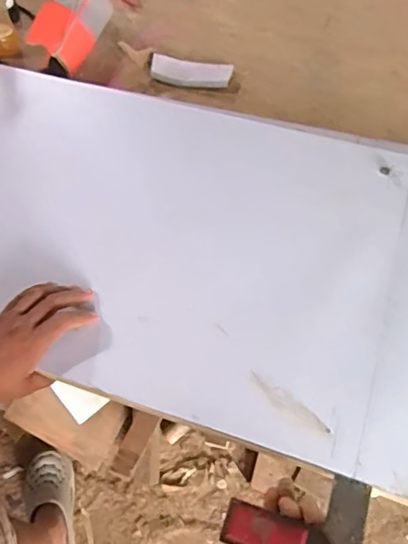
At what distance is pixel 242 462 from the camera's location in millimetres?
1386

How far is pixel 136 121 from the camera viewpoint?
83.9 centimetres

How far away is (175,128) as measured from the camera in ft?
2.70

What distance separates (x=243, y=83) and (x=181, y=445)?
3.007ft

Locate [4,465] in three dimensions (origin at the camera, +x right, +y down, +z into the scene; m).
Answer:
(-0.547, 0.530, 1.392)

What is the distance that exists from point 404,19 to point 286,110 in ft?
1.12

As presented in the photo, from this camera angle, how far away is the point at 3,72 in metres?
0.88

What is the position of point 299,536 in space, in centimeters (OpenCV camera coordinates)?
(8.8, 24.9, 49.6)

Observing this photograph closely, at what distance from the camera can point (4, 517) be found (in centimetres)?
83.5

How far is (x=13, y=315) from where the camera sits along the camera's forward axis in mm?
590

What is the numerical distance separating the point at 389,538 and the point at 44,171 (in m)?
1.17

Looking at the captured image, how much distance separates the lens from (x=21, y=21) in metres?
1.06

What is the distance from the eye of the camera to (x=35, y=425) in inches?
54.88

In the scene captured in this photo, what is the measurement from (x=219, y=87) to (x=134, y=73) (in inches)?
6.17

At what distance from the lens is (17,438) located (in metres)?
1.41

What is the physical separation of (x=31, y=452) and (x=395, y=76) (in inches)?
48.41

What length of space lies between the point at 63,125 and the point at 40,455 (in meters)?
0.91

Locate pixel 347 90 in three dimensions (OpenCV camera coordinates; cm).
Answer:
(24.7, -31.7, 98.3)
